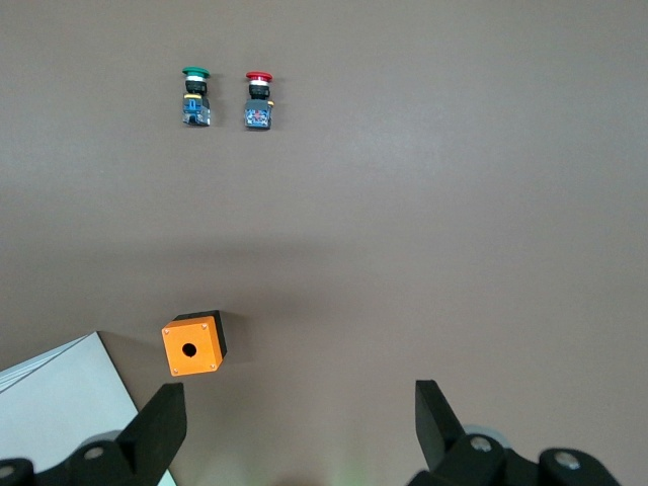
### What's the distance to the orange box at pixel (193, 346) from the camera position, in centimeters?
The depth is 60 cm.

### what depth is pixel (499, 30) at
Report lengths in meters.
Somewhere near 0.58 m.

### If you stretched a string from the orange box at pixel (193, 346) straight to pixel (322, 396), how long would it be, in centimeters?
Roughly 23 cm.

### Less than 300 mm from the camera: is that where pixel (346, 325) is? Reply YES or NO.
NO

